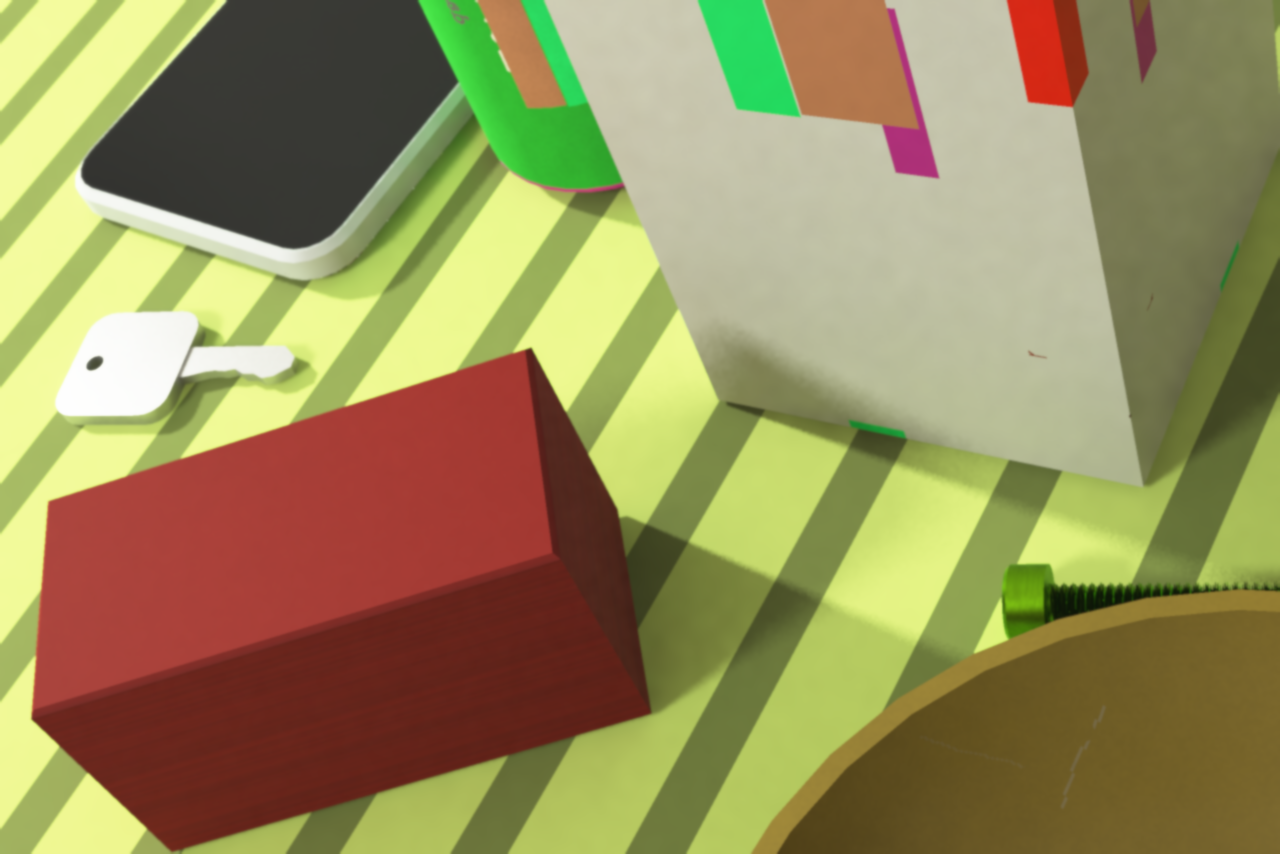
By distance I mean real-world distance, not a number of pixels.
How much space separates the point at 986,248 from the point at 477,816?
0.113m

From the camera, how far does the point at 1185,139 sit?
0.929 ft

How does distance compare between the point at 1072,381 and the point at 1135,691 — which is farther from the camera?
the point at 1072,381

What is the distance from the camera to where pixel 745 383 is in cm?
32.6

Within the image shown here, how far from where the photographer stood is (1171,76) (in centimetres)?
27.2

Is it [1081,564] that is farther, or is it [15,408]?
[15,408]

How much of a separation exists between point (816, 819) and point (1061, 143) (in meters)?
0.089

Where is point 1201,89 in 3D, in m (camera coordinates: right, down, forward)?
(0.080, -0.048, 0.285)

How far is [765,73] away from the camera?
0.260m

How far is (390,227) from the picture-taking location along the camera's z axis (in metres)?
0.387

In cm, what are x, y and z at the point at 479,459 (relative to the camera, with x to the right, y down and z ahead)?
(-2.3, 0.5, 28.3)

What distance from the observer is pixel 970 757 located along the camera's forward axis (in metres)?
0.257

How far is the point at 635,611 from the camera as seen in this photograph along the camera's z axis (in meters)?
0.314

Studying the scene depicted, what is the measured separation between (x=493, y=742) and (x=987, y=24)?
5.16 inches

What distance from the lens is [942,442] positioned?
31.4 centimetres

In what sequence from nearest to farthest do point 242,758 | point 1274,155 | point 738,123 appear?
point 738,123
point 242,758
point 1274,155

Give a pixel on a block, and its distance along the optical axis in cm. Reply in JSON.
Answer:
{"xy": [338, 607], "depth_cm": 27.4}

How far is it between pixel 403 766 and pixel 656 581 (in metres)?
0.049
